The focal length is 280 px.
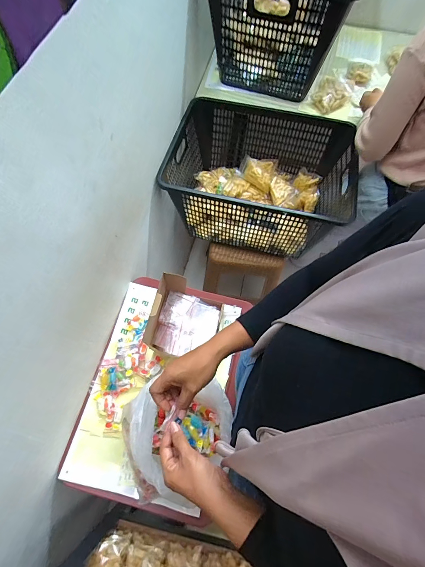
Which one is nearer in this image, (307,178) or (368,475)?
(368,475)

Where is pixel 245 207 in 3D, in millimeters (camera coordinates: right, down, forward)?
(90, -208, 764)

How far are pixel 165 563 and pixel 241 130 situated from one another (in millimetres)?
1210

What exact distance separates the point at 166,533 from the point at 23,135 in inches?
35.69

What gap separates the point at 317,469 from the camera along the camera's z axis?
21.1 centimetres

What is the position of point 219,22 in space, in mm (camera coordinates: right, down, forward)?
(18, -717, 768)

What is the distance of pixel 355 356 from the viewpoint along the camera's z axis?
0.231m

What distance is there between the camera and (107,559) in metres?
0.585

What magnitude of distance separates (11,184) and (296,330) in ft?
1.229

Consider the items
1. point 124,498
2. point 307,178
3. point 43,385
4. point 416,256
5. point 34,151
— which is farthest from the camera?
point 307,178

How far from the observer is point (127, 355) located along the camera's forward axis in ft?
2.286

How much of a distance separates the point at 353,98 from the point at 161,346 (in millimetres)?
973

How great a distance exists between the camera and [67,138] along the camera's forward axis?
419 millimetres

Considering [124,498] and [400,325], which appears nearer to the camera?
[400,325]

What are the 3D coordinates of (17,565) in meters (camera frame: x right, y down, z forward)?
(-0.384, 0.558, 0.551)

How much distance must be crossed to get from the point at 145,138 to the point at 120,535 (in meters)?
0.953

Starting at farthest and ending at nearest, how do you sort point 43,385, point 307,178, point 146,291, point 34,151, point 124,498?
point 307,178 → point 146,291 → point 124,498 → point 43,385 → point 34,151

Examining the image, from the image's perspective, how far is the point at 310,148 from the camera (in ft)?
3.141

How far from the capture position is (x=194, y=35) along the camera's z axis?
2.588 ft

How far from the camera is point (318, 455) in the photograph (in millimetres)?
216

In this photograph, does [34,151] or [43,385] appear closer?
[34,151]

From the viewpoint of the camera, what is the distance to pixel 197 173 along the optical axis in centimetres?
104.3

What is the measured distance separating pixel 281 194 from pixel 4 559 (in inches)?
45.79
